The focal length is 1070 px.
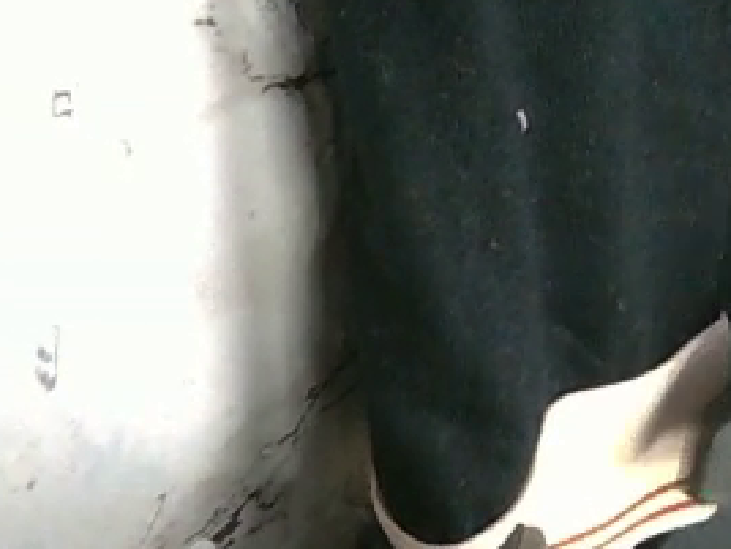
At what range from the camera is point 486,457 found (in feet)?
0.390

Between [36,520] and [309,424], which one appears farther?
[309,424]

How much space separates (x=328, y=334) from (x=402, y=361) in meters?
0.014

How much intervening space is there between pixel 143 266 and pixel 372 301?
2.4 centimetres

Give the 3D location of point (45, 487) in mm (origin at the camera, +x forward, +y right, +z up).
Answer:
(98, -29, -19)

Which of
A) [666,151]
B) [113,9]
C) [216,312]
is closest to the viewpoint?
[113,9]

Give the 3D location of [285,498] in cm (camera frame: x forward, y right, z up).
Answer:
(12.8, -1.0, -2.7)

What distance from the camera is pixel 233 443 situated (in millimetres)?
118

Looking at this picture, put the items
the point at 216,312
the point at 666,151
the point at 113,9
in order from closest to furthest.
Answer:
the point at 113,9
the point at 216,312
the point at 666,151

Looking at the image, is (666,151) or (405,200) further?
(666,151)

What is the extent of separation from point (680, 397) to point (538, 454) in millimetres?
29

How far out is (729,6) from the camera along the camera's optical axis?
0.131 m

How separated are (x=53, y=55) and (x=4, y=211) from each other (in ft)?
0.040

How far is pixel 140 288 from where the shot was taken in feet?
0.330

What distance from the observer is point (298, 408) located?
0.125m

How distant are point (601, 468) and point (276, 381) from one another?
49mm

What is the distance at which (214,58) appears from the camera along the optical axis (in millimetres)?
99

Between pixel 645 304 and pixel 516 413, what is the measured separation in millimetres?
28

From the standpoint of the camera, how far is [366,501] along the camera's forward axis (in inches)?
5.66

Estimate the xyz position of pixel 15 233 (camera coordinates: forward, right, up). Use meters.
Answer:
(0.089, -0.027, 0.003)

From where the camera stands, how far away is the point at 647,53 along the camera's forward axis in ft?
0.396

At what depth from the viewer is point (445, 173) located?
102mm
